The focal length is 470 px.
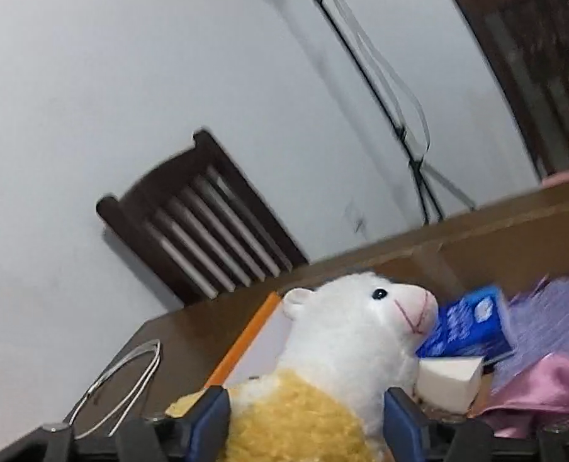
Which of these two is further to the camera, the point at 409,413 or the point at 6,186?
the point at 6,186

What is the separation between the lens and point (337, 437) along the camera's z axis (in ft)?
0.41

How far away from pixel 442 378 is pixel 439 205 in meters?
1.55

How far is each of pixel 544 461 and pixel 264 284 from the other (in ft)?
1.91

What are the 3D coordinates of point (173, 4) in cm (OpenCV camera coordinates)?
(-32.3, -66.5, 122.1)

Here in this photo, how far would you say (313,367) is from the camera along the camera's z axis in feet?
0.46

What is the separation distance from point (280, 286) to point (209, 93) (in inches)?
31.03

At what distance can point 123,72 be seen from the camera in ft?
3.28

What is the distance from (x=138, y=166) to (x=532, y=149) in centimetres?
142.8

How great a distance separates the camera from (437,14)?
149.0 cm

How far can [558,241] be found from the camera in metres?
0.26

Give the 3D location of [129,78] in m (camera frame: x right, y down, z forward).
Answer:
(-0.357, -0.361, 1.007)

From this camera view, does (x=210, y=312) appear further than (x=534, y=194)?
Yes

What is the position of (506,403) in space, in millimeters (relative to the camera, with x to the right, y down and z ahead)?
(98, 74, 179)

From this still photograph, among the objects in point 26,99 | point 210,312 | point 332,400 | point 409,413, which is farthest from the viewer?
point 26,99

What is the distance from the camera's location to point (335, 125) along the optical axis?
1.73 meters

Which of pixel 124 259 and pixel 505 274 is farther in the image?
pixel 124 259

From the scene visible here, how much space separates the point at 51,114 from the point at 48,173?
0.422 ft

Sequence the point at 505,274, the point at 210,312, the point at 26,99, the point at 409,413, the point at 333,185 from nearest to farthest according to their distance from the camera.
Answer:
1. the point at 409,413
2. the point at 505,274
3. the point at 210,312
4. the point at 26,99
5. the point at 333,185

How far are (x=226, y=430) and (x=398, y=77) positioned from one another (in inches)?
66.35

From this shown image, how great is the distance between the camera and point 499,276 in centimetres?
28.4

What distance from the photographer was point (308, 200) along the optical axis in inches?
55.92

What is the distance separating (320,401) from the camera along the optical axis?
0.13 meters
